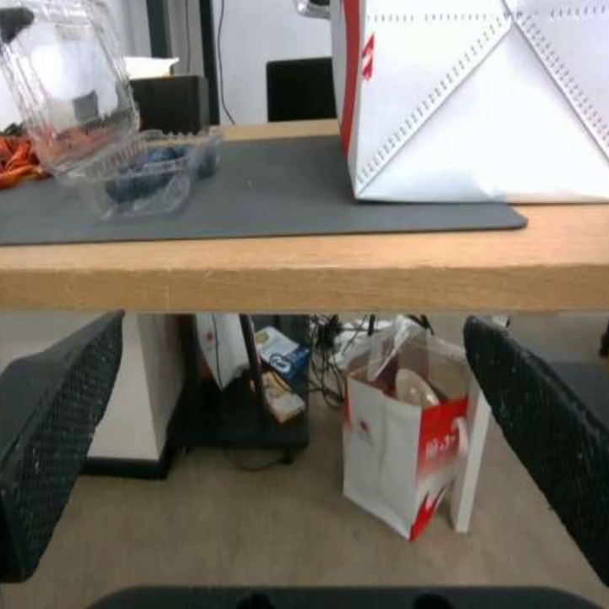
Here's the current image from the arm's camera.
<question>Tell me if the bag at pixel (404, 449) would slide into a 10 cm opening without touching the sides.
(A) Yes
(B) No</question>
<answer>B</answer>
